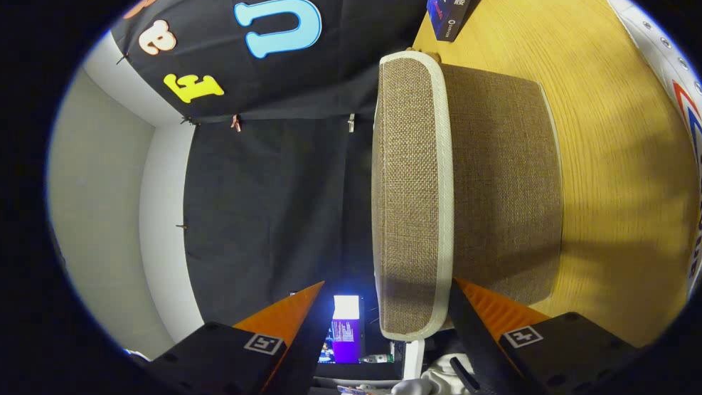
[request] What is the distance between the camera and the surface at (x=318, y=61)?
[reply] 83.9 cm
[request] What is the distance between the camera and the surface at (x=209, y=305)?
[reply] 113.0 cm
[request] What is the distance between the camera and the surface at (x=461, y=122)?
[reply] 15.1 cm
[request] What is the distance between the camera and the surface at (x=461, y=129)?
[reply] 15.1 cm
[request] What is the distance between the camera and the surface at (x=245, y=178)?
[reply] 121.9 cm
[request] What is the distance between the camera and the surface at (x=232, y=53)?
[reply] 70.5 cm
[request] Please tell me the depth of the surface at (x=251, y=192) as seen from the camera.
[reply] 120.6 cm
